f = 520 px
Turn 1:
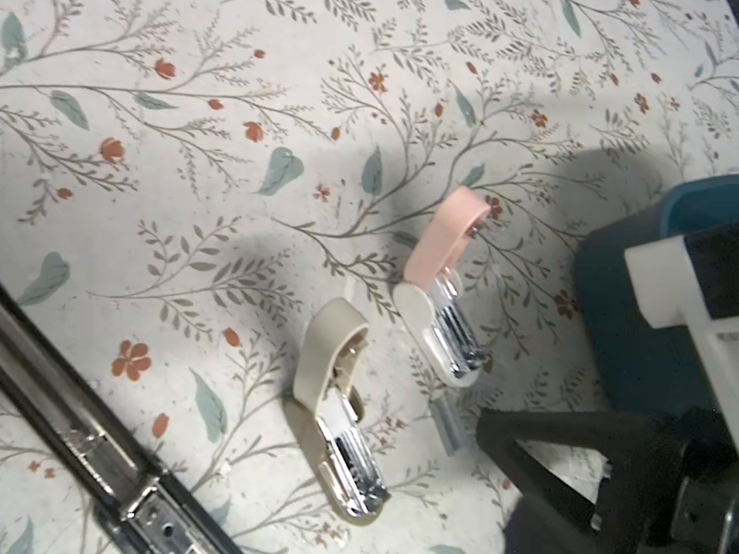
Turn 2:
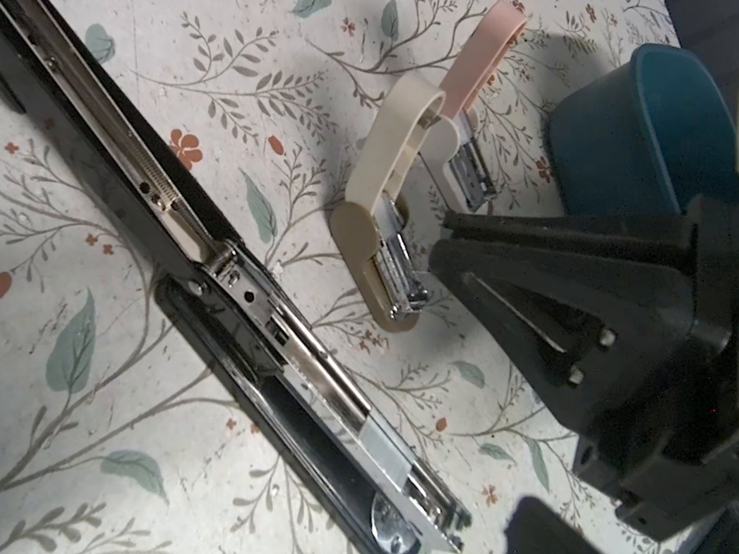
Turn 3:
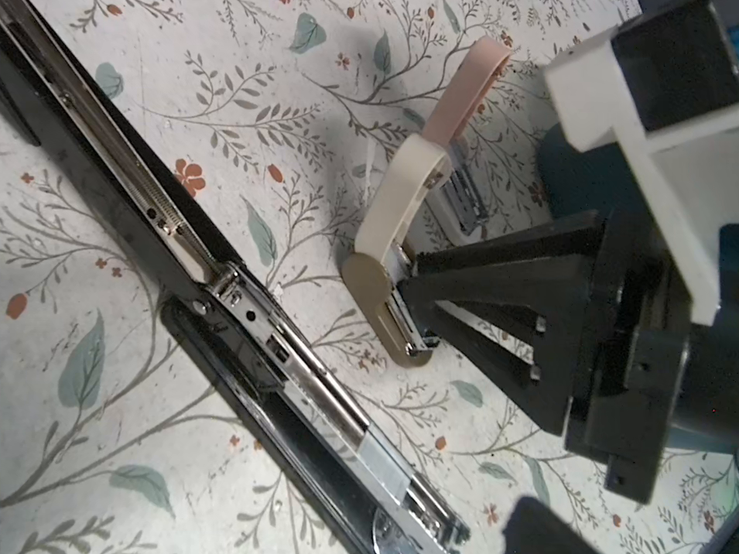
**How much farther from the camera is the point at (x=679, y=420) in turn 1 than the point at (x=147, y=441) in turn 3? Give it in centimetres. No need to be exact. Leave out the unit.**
8

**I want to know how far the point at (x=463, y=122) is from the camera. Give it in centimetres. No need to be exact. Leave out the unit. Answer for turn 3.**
29

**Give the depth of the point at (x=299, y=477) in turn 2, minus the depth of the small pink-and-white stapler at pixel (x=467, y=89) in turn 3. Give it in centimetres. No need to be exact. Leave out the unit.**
-6

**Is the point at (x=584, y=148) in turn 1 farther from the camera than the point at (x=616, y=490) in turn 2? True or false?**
True.

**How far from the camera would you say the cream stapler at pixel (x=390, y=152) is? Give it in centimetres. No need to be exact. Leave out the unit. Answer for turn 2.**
21

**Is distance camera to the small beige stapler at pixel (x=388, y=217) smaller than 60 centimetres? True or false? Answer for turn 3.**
True.

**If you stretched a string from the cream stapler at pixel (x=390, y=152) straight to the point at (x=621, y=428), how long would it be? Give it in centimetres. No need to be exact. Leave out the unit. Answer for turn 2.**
12

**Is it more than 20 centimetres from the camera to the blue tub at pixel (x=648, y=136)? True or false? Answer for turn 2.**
True.

